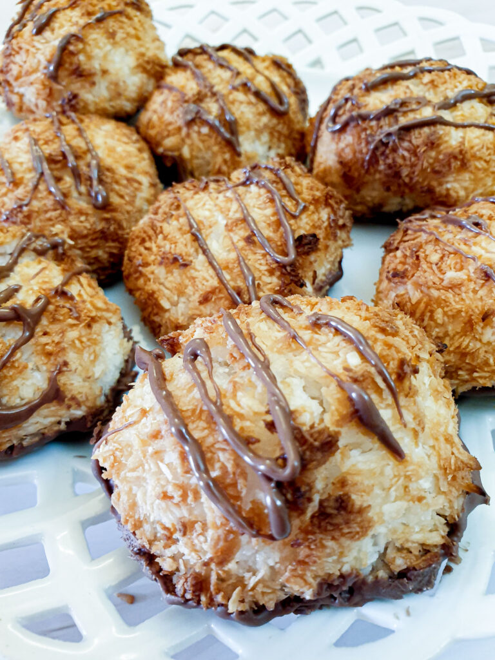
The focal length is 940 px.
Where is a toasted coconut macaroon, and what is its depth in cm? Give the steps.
Position in the image: (291, 459)
Edges: (98, 474), (463, 445)
Size in pixels = √((463 − 98)² + (474 − 445)²) = 366 px
Actual size ≈ 5.1 cm
Depth = focal length × actual size / size in pixels = 940 × 5.1 / 366 = 13.1 cm
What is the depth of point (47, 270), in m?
0.164
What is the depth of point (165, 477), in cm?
13.0
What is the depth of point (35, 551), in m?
0.154
